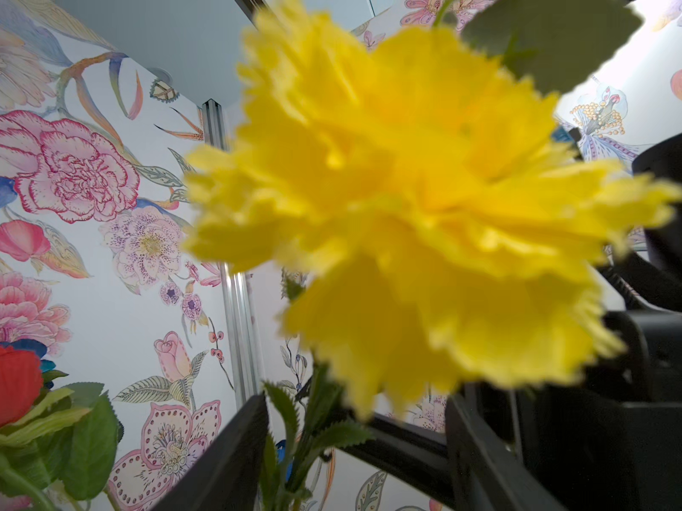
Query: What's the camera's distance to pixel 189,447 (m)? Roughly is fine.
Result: Approximately 0.44m.
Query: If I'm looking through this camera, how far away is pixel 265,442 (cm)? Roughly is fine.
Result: Pixel 265,442 sits about 10cm away.
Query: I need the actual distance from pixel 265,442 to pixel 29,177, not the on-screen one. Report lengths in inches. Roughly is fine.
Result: About 18in apart.
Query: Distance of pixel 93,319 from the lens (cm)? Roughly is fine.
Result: Roughly 38cm.
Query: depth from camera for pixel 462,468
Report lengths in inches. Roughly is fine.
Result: The camera is 3in from pixel 462,468.
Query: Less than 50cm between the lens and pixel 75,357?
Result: Yes.
